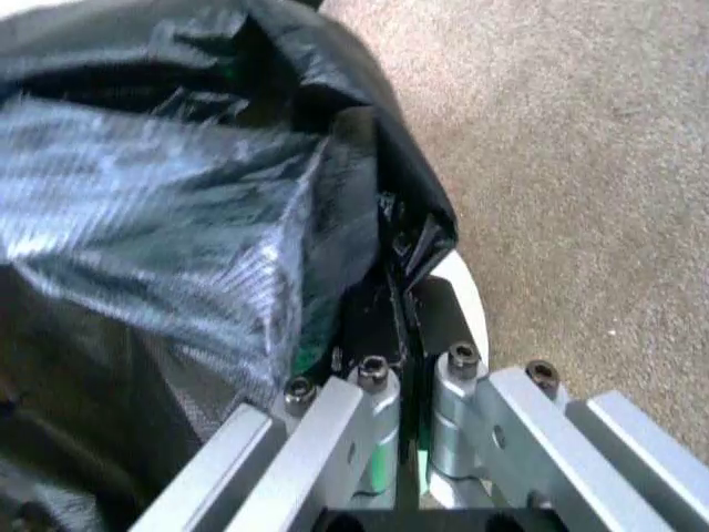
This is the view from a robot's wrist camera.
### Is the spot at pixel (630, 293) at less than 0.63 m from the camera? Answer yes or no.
yes

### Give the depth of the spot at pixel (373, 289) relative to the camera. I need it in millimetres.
116

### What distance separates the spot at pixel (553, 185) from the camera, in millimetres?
303

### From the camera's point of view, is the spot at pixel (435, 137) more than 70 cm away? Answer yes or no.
no

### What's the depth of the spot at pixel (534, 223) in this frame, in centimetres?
30.9

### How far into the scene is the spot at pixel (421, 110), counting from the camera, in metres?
0.398

